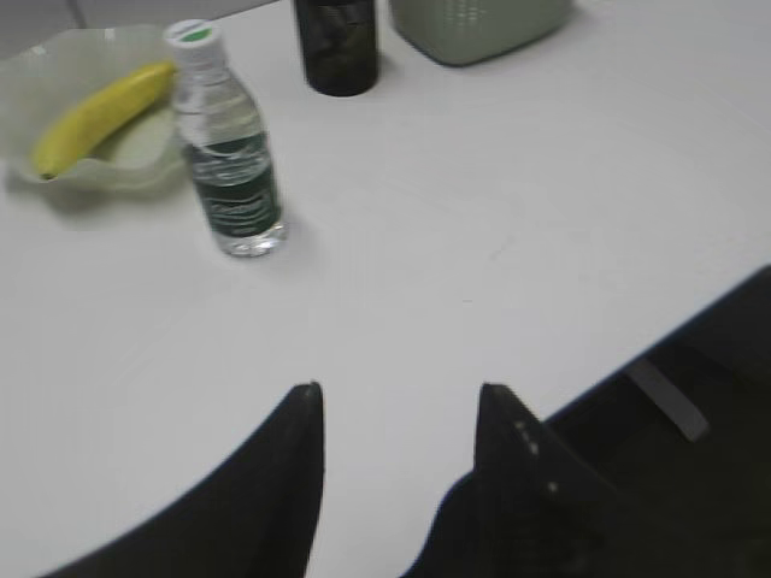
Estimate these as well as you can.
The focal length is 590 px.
required lateral move for the bottle at pixel column 221, row 129: Left.
fingertips to the bottle at pixel column 221, row 129 along approach axis: 271 millimetres.
